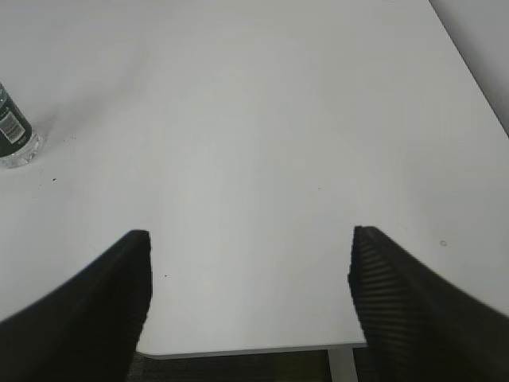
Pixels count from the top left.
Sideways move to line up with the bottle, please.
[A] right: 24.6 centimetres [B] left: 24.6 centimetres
[B]
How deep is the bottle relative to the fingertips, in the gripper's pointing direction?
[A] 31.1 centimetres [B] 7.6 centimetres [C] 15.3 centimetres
[A]
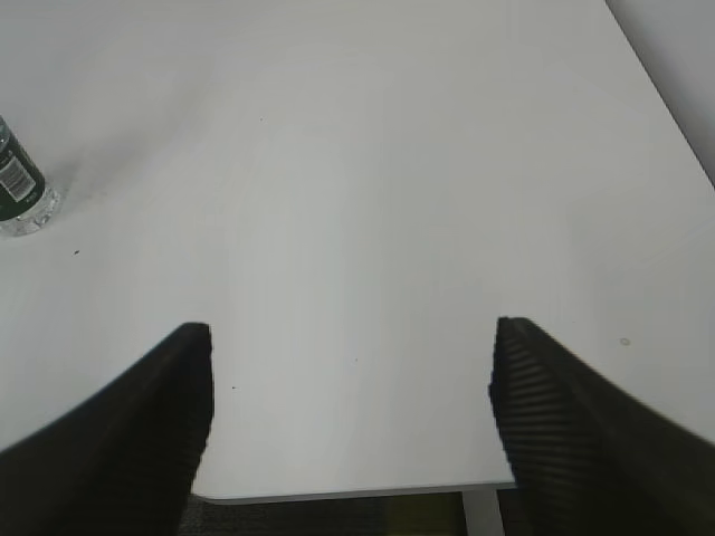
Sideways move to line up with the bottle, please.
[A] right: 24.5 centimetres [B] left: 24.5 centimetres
[B]
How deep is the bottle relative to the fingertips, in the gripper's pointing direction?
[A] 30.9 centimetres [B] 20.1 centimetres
[A]
